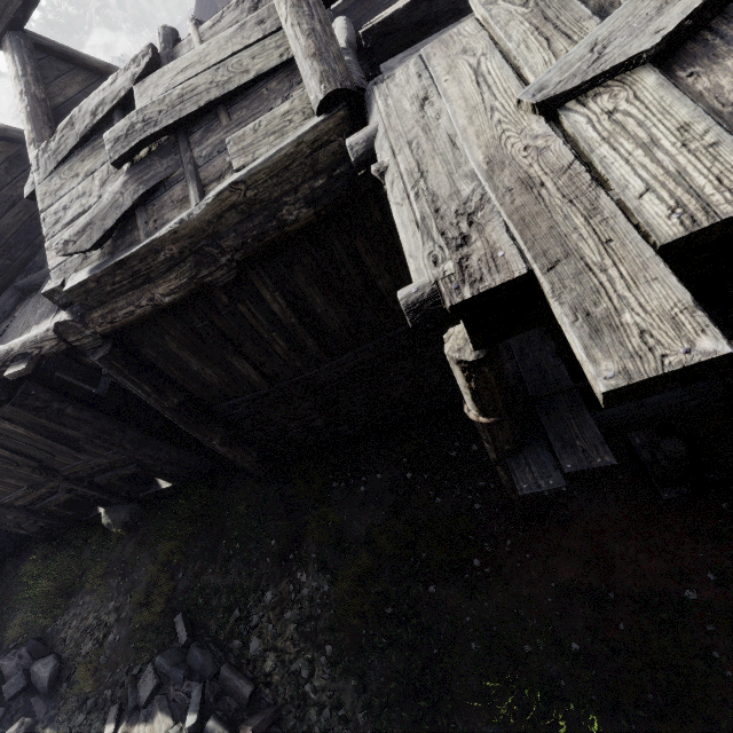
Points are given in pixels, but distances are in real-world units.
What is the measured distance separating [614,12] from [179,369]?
6.37 meters

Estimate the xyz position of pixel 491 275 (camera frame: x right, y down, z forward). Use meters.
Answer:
(0.70, -0.51, 2.05)

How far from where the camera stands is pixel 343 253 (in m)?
4.63

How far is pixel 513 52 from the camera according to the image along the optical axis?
2.59 m

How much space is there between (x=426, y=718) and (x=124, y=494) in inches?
324

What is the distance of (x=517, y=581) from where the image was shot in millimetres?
5270

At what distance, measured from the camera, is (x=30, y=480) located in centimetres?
861

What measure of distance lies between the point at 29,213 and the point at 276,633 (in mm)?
9959

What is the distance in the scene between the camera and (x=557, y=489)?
3.74 metres

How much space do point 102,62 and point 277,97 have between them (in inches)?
266

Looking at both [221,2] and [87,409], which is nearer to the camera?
[87,409]

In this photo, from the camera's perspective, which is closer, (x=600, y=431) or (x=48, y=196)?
(x=600, y=431)

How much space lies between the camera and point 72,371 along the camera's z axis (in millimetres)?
9461

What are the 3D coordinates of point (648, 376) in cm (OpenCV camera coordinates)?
(119, 4, 155)

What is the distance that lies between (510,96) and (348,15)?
7.75m

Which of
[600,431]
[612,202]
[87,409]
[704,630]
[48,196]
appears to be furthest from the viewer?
[87,409]

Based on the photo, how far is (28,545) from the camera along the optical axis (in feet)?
38.2

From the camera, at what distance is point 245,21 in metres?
4.21

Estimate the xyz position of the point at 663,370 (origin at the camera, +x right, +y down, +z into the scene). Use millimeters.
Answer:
(1241, 17, 1530)

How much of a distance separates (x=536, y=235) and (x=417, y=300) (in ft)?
2.40

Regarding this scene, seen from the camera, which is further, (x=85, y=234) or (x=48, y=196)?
(x=48, y=196)

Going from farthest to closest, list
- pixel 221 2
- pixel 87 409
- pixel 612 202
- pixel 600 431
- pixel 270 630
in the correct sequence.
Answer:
pixel 221 2, pixel 87 409, pixel 270 630, pixel 600 431, pixel 612 202

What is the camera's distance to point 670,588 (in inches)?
178
